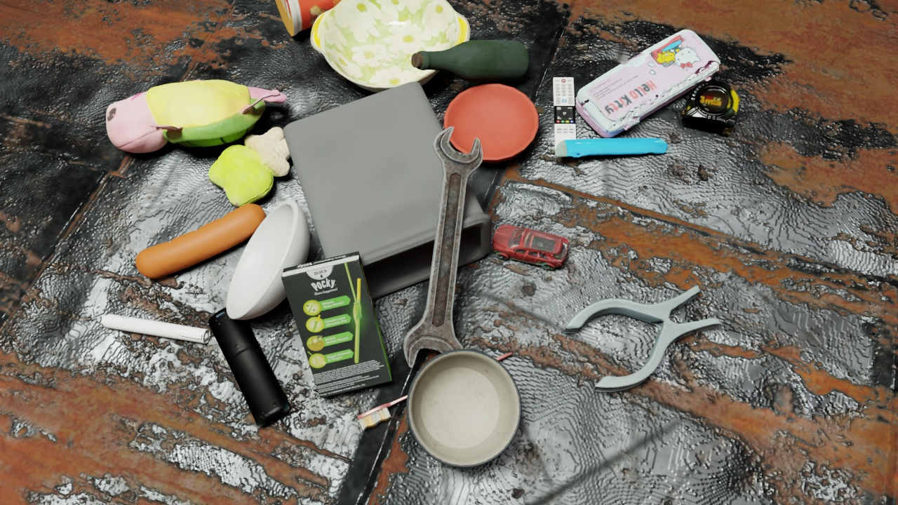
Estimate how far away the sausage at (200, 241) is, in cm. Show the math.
Edges: (138, 270), (265, 214)
Real size across the view ≈ 17.1 cm
Size in the image = sqrt((265 - 138)^2 + (270 - 214)^2) = 139 px
Focal length ≈ 640 px
Distance = focal length * real size / size in the image = 640 * 17.1 / 139 = 78.7 cm
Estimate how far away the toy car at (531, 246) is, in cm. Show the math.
Edges: (492, 239), (568, 253)
Real size across the view ≈ 9.2 cm
Size in the image = sqrt((568 - 492)^2 + (253 - 239)^2) = 77 px
Distance = focal length * real size / size in the image = 640 * 9.2 / 77 = 76.5 cm
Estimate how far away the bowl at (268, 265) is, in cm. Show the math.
Edges: (297, 203), (232, 319)
Real size across the view ≈ 15.3 cm
Size in the image = sqrt((297 - 232)^2 + (319 - 203)^2) = 133 px
Distance = focal length * real size / size in the image = 640 * 15.3 / 133 = 73.6 cm
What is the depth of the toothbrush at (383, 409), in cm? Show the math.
Edges: (358, 424), (512, 353)
Real size across the view ≈ 18.7 cm
Size in the image = sqrt((512 - 358)^2 + (424 - 353)^2) = 170 px
Distance = focal length * real size / size in the image = 640 * 18.7 / 170 = 70.4 cm
